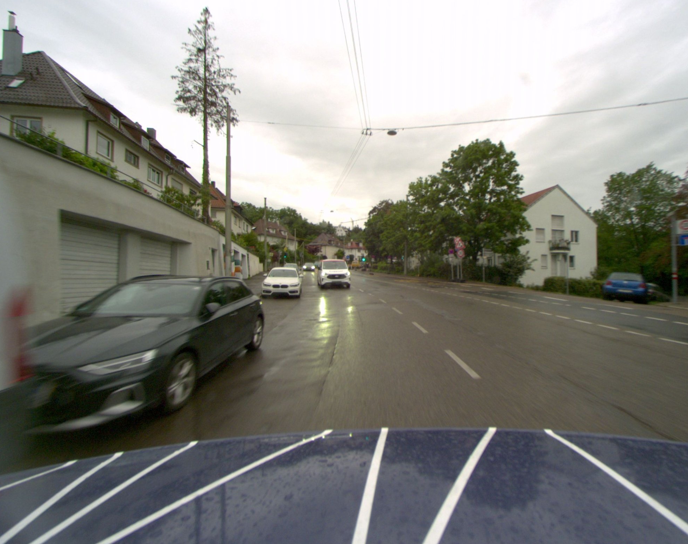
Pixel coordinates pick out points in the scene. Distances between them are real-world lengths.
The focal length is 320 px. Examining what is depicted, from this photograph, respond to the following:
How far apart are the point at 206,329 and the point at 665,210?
148ft

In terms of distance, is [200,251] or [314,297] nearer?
[200,251]

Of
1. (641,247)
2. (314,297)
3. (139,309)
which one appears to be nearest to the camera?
(139,309)

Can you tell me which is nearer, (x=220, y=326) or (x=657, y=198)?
(x=220, y=326)

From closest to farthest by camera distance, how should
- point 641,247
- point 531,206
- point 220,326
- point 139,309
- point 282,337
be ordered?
point 220,326
point 139,309
point 282,337
point 531,206
point 641,247

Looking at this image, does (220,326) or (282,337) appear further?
(282,337)

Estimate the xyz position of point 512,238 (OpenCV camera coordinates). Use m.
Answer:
(17.13, -3.37, 30.20)

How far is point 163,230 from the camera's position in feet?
39.8

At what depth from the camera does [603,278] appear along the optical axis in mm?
27809

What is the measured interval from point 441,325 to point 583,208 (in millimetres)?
32705

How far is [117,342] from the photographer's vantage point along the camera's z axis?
3.83 m

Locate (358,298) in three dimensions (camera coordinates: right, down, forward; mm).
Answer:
(848, 1301, 15991)

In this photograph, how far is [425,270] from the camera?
34882mm

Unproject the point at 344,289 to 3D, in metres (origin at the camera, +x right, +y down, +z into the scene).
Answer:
(0.18, 1.14, 21.04)

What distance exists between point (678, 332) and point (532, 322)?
10.3ft

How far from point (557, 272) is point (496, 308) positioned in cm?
2530

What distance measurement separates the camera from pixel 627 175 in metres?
33.2

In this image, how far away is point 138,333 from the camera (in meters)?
4.09

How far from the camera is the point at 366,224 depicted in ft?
203

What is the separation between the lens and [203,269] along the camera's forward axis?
51.5ft

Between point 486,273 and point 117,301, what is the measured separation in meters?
26.3

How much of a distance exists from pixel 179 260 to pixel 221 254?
4.86 meters

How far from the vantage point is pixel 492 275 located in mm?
26381
